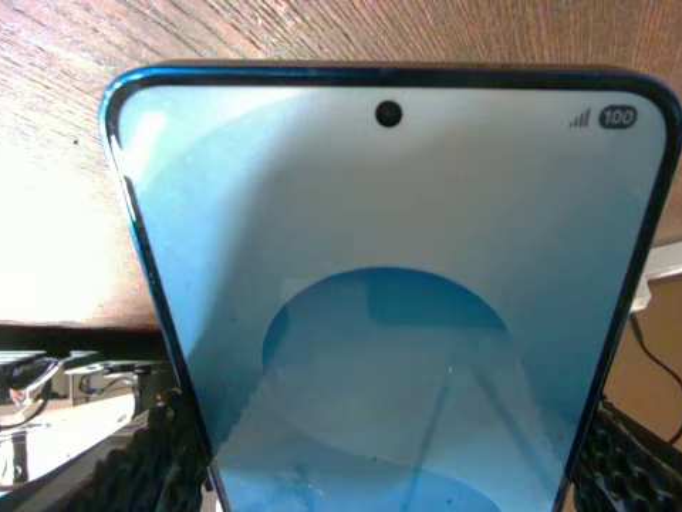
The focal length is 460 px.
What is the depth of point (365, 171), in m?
0.06
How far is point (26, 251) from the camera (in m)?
0.23
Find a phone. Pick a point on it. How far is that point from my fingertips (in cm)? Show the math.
Where the fingertips would meet: at (395, 420), depth ~ 9.5 cm
Phone: at (394, 218), depth ~ 6.6 cm
Ahead = object depth - fingertip depth = 6.6 - 9.5 = -2.9 cm
Right of the fingertips ~ 0.0 cm
Down from the fingertips ~ -3.9 cm
Straight-line distance = sqrt(ahead**2 + right**2 + down**2) = sqrt((-2.9)**2 + 0.0**2 + (-3.9)**2) = 4.9 cm
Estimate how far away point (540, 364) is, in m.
0.08
